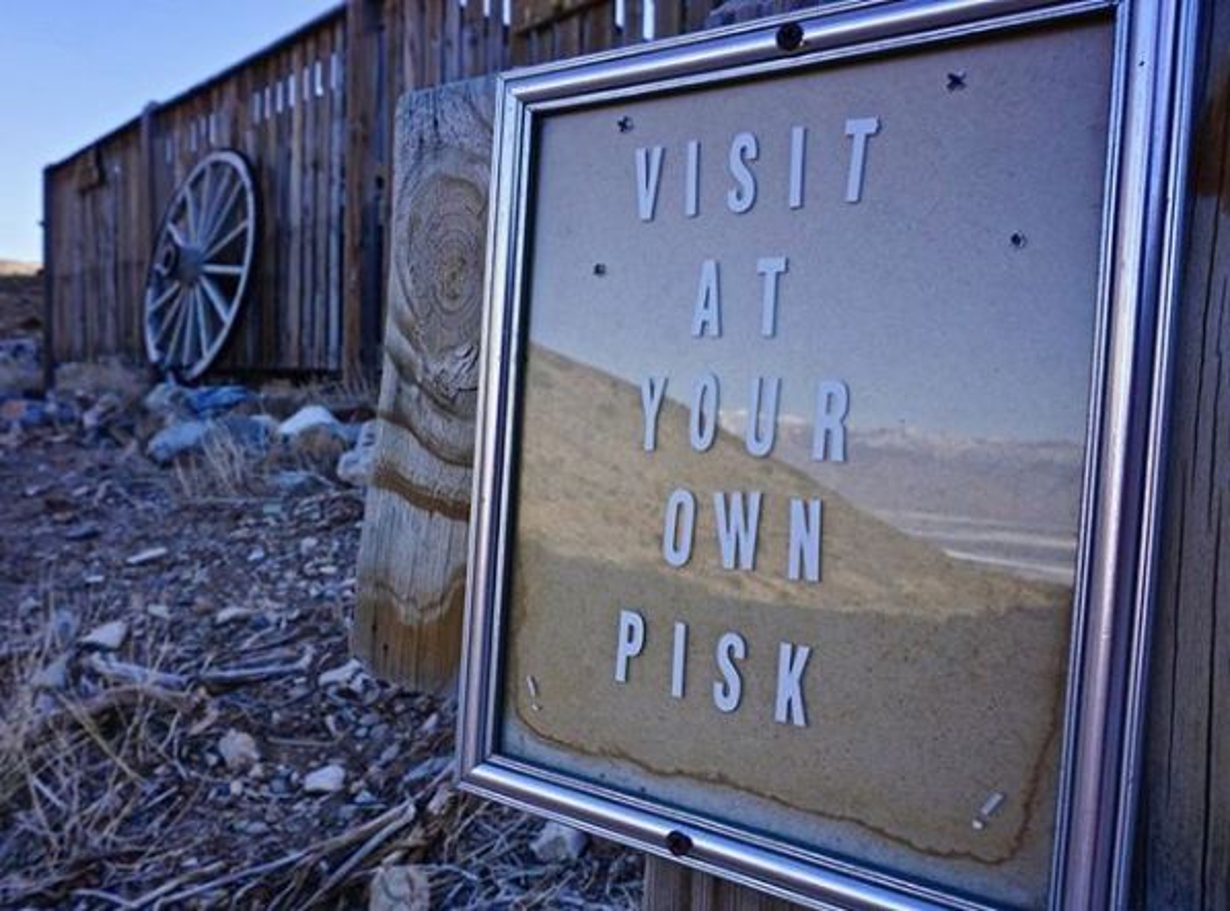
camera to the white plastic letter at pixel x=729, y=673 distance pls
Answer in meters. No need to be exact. 0.91 m from the camera.
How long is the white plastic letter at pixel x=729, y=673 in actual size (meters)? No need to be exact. Around 0.04 m long.
